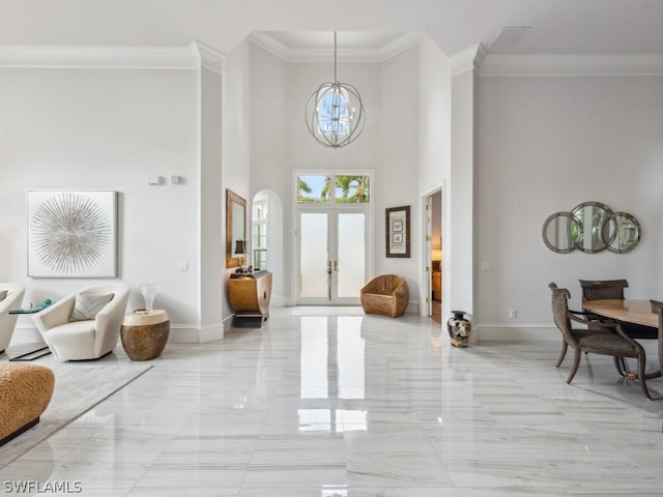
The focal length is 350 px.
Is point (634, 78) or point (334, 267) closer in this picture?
point (634, 78)

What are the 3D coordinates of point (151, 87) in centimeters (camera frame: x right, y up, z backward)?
(-250, 224, -492)

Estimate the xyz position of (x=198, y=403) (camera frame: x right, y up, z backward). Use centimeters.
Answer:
(-117, -136, -311)

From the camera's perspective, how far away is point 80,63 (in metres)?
4.88

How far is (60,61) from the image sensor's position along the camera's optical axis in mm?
4867

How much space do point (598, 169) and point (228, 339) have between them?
5.82m

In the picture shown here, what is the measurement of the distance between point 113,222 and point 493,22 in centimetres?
548

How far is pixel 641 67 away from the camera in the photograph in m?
4.99

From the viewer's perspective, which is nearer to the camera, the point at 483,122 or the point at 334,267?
the point at 483,122

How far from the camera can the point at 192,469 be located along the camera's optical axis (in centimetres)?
220

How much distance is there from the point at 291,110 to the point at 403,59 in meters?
2.64

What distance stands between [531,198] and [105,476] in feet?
18.2

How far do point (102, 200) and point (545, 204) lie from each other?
6180 mm

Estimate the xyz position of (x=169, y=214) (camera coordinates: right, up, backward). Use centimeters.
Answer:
(-225, 47, -493)

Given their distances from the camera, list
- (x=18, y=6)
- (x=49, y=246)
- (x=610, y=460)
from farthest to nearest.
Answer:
(x=49, y=246), (x=18, y=6), (x=610, y=460)

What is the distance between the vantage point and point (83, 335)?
4031mm

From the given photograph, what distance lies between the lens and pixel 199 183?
193 inches

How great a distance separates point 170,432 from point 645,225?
629 centimetres

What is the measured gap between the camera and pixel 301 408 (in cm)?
301

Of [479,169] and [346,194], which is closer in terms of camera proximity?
[479,169]

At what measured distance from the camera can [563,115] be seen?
5051mm

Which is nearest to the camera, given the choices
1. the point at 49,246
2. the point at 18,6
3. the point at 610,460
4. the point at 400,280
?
the point at 610,460

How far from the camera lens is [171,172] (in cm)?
494
